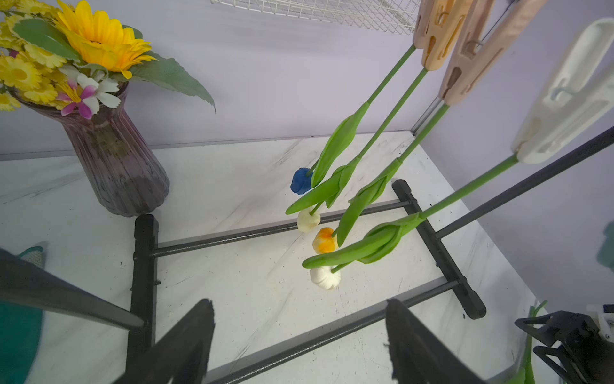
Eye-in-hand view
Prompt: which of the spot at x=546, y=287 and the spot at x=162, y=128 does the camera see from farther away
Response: The spot at x=546, y=287.

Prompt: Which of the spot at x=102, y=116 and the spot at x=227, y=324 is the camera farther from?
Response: The spot at x=227, y=324.

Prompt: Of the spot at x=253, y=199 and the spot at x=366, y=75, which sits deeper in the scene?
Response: The spot at x=366, y=75.

